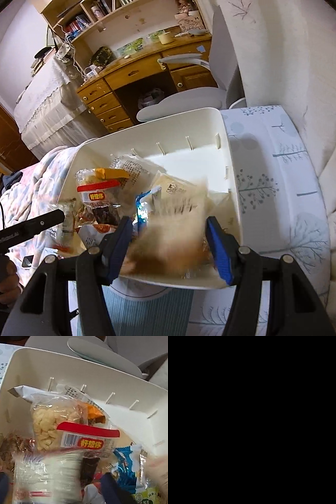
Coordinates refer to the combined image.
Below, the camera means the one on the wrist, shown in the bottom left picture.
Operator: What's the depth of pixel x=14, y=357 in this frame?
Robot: Its depth is about 20.3 centimetres.
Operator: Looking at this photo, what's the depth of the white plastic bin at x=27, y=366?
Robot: Looks like 24.2 centimetres.
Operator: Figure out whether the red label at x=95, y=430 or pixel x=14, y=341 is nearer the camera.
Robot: Should be the red label at x=95, y=430.
